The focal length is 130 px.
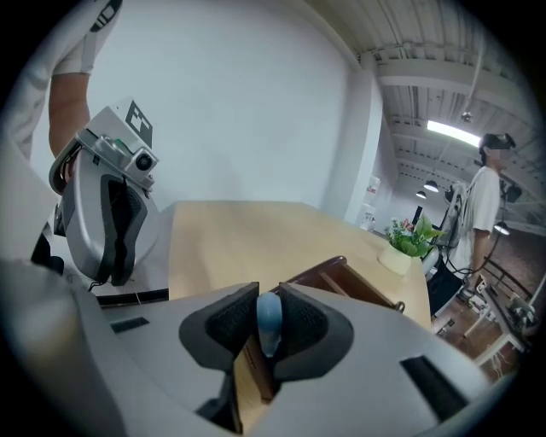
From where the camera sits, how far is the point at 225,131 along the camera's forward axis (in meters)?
0.580

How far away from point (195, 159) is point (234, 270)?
1.942 feet

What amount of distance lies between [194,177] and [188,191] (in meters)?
0.080

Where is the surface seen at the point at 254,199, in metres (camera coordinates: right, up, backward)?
(-0.122, 0.128, -0.852)

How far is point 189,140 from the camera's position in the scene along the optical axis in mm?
503

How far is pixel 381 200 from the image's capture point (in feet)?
9.694

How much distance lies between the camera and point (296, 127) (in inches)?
31.41

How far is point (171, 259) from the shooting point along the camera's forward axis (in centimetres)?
23.0

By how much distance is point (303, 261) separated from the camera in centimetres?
32.7

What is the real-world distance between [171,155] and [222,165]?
26.0 centimetres

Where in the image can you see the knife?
(268, 317)

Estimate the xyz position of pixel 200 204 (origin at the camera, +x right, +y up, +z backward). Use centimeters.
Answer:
(-36.1, 7.0, -59.0)

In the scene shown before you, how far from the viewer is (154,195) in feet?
1.645

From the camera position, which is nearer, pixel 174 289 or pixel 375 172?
pixel 174 289

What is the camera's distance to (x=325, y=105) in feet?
2.763

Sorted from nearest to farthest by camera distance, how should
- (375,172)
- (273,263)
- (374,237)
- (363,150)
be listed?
(273,263), (374,237), (363,150), (375,172)

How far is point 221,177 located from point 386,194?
4.361m

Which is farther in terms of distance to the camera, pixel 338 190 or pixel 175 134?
pixel 338 190
